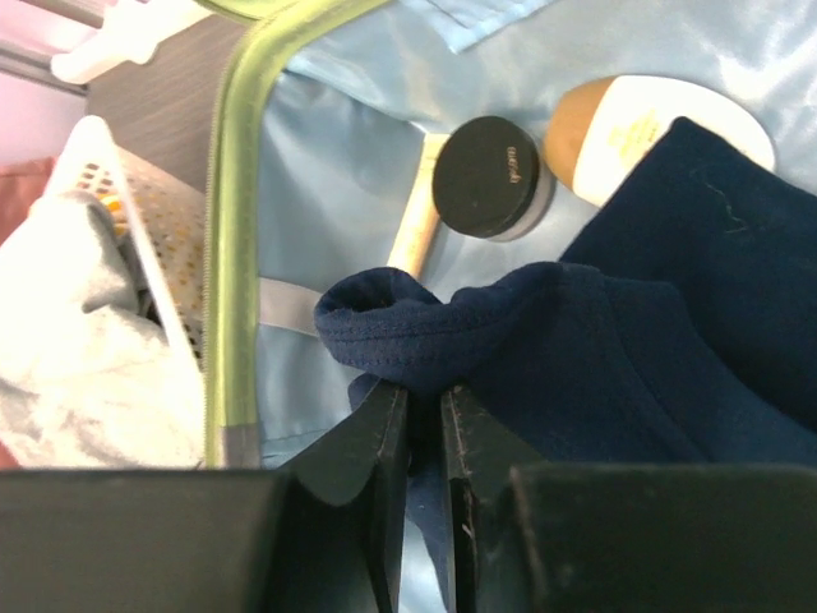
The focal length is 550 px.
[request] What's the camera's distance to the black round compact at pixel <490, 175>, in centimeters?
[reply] ~28 centimeters.
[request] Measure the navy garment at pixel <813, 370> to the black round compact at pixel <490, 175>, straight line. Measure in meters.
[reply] ~0.16 meters.
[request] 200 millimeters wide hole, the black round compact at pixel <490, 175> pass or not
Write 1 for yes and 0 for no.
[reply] 1
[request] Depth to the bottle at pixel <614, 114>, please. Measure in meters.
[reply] ~0.25 meters.
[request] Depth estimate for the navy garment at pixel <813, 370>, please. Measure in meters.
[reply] ~0.19 meters.
